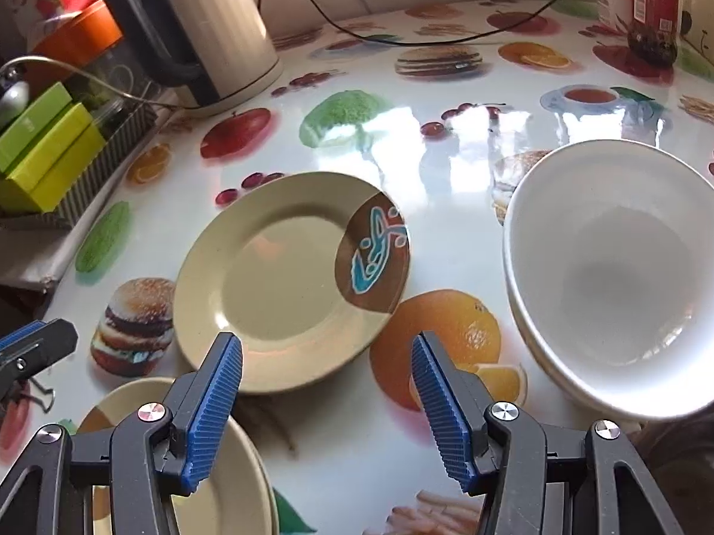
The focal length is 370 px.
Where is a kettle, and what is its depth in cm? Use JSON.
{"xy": [180, 3], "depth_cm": 30.9}
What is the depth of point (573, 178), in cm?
11.8
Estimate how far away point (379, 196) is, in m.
0.213
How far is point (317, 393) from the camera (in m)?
0.173
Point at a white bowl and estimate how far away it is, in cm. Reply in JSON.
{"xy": [601, 224], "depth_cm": 11.8}
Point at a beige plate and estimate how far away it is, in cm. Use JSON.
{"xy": [302, 267], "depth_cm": 21.5}
